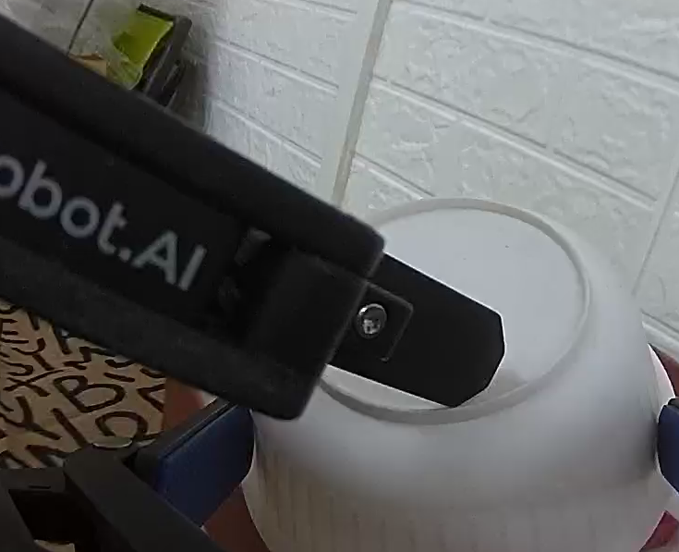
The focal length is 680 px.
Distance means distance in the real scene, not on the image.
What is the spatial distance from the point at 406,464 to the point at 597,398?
0.035m

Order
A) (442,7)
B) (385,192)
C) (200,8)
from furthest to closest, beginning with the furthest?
(200,8), (385,192), (442,7)

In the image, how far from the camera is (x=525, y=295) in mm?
126

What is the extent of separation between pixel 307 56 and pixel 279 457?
645 mm

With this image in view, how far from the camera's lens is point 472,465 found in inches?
4.33

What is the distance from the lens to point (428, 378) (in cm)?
10.2

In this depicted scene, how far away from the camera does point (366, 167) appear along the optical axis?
63.7 centimetres

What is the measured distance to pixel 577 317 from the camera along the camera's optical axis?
0.397 feet

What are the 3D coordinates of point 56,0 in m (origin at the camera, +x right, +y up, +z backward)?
(-0.368, 0.333, -0.769)

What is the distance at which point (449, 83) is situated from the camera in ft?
1.774

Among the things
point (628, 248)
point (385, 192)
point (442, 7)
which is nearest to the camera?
point (628, 248)

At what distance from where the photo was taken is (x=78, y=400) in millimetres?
405

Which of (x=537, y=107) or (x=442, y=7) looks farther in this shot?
(x=442, y=7)

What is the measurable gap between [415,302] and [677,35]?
1.219ft

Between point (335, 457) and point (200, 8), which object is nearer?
point (335, 457)

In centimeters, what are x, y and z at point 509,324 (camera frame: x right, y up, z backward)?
(3.1, -0.9, -12.3)

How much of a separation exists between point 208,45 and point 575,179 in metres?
0.635

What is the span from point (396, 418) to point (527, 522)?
0.095ft

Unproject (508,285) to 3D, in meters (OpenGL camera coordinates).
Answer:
(0.032, -0.002, -0.129)

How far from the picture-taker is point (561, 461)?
0.110 m

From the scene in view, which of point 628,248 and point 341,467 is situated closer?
point 341,467

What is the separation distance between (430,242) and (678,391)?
301 millimetres

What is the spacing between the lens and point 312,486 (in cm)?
11.9
